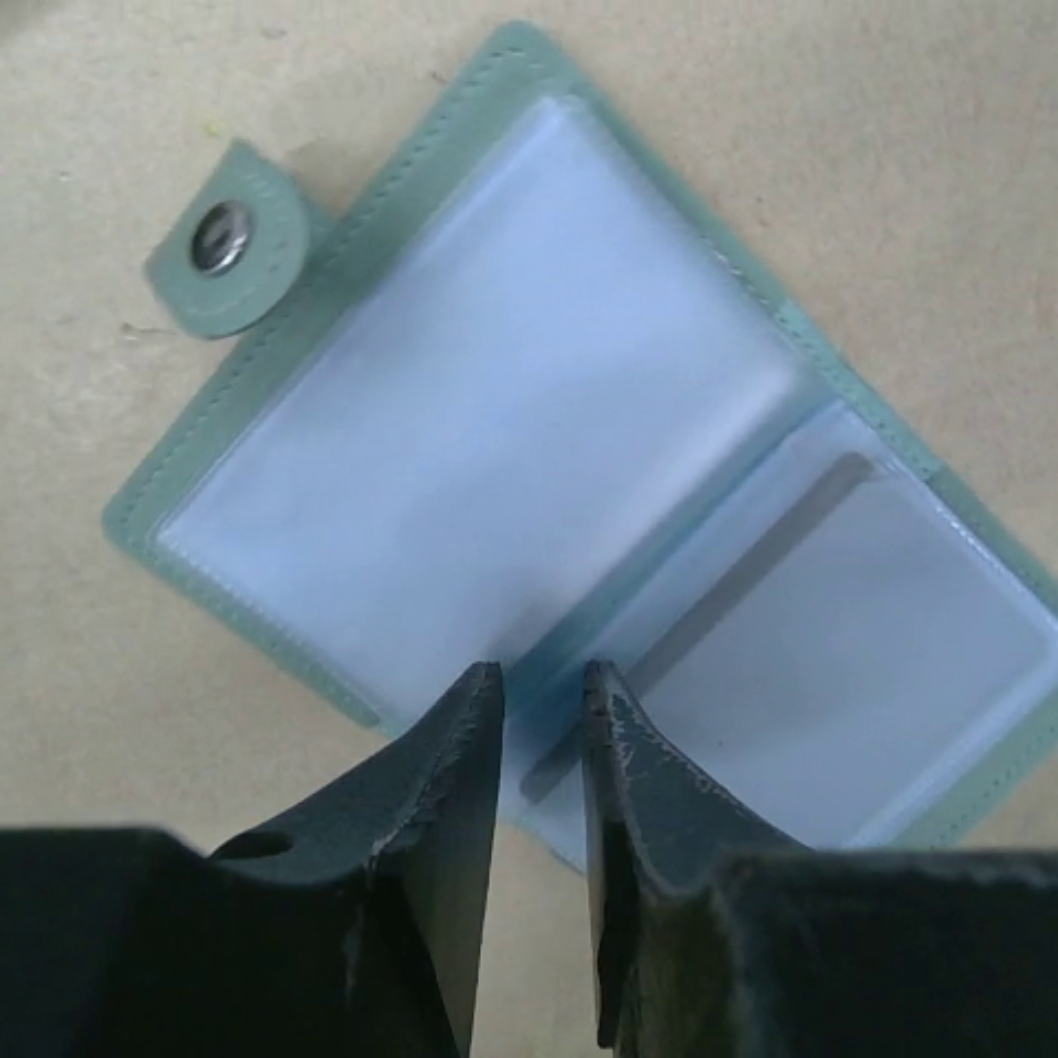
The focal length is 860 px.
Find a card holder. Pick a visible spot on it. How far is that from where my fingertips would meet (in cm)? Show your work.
Where the fingertips would meet: at (541, 681), depth ≈ 14.8 cm
Card holder: at (530, 428), depth ≈ 14.4 cm
Forward = object depth − fingertip depth = 14.4 − 14.8 = -0.4 cm
Right of the fingertips ≈ -0.2 cm
Down from the fingertips ≈ -4.3 cm
Distance = √(forward² + right² + down²) = √((-0.4)² + (-0.2)² + (-4.3)²) = 4.3 cm
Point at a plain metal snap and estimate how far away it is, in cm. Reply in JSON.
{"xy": [228, 225], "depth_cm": 10.2}
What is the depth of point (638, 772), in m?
0.093
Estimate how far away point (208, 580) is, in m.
0.149
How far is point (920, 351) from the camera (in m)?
0.147
